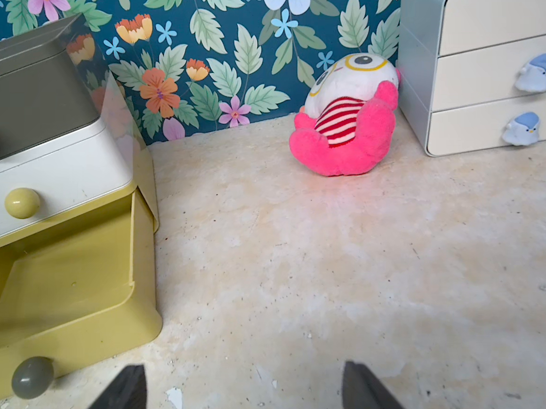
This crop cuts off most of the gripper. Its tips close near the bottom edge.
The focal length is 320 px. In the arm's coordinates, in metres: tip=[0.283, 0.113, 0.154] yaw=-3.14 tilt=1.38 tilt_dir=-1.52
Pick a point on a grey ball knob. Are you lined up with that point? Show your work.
Grey ball knob: pixel (32, 377)
Where the gripper would land if lowered vertically: below the picture
Gap right in the picture ≈ -0.197 m
Gap up in the picture ≈ 0.072 m
Picture right, in the arm's axes = (cos(yaw), sin(yaw)) = (cos(-3.14), sin(-3.14)) = (-1.000, -0.002)
Picture up, in the arm's axes = (-sin(yaw), cos(yaw)) = (0.002, -1.000)
Move = gap right × picture right + gap up × picture up = -0.197 × (-1.000, -0.002) + 0.072 × (0.002, -1.000) = (0.197, -0.072) m
Target = tip + move = (0.283, 0.113) + (0.197, -0.072) = (0.480, 0.041) m
Distance to move = √(0.197² + (-0.072)²) = 0.210 m
Lined up (within 0.02 m)? 0.210 ≥ 0.02, so no
